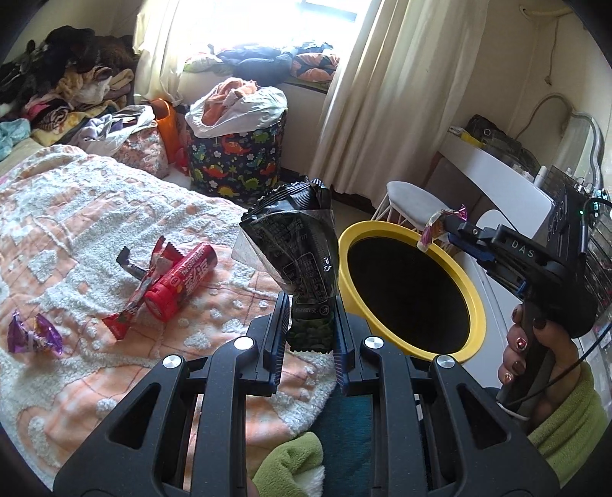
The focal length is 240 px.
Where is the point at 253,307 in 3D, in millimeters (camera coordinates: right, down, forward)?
(-53, 66, 232)

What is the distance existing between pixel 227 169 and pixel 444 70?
1.242 m

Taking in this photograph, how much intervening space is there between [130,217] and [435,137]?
1.370m

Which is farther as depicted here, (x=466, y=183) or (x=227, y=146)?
(x=466, y=183)

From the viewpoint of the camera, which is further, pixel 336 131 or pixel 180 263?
pixel 336 131

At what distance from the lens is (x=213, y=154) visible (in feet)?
3.324

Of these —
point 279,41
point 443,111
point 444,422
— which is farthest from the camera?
point 279,41

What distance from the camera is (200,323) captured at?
0.197 metres

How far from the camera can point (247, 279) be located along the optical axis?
0.835 ft

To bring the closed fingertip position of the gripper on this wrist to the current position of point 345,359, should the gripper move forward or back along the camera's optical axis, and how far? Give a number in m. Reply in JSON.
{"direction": "back", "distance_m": 0.057}

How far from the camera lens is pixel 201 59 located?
3.623 ft

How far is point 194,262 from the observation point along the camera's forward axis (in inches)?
8.41

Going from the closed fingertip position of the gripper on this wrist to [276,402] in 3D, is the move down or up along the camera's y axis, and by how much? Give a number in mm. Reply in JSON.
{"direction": "down", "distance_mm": 100}

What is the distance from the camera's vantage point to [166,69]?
3.278 feet

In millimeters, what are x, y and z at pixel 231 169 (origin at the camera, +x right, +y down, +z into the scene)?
(-356, -358, 1063)

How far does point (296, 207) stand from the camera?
0.083 meters

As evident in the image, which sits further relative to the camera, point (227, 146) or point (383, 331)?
point (227, 146)

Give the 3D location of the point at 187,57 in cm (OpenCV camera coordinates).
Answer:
(-82.1, -129.2, 109.1)

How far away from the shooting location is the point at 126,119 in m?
0.863

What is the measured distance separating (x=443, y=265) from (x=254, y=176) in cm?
97.3

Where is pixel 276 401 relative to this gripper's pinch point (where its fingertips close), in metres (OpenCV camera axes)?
(-0.025, 0.099, 0.035)

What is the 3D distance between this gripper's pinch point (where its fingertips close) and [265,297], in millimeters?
123

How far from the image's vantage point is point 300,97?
117.1 cm

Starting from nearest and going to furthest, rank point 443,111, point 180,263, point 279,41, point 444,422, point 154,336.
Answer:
point 444,422 → point 154,336 → point 180,263 → point 443,111 → point 279,41

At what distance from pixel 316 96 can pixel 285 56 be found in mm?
315

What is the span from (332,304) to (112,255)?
26.4 cm

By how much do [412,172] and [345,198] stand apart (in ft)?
1.519
